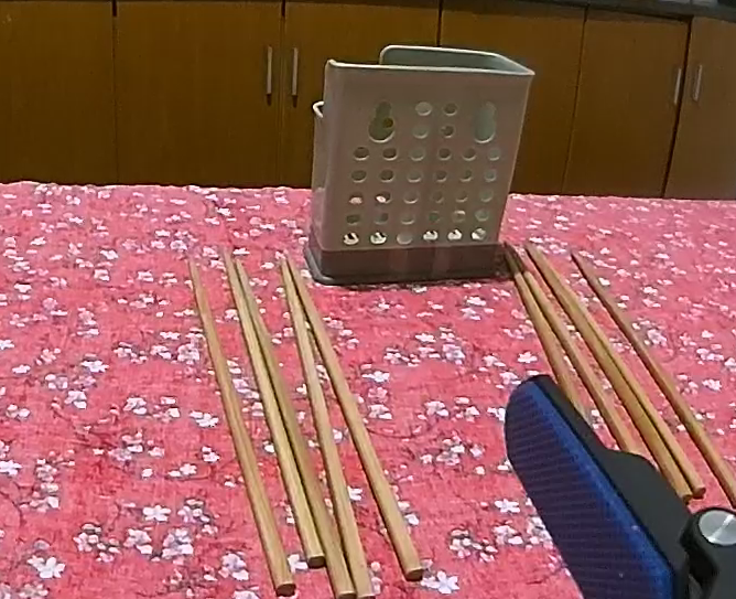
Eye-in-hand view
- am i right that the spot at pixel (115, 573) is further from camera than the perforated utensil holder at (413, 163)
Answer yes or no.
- No.
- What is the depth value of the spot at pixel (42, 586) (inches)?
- 8.3 in.
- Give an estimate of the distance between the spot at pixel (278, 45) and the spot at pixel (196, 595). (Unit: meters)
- 1.405 m.
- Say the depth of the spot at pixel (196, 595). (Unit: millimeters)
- 225 mm.
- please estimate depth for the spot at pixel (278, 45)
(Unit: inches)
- 57.0 in.
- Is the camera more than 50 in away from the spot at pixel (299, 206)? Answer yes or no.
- No.
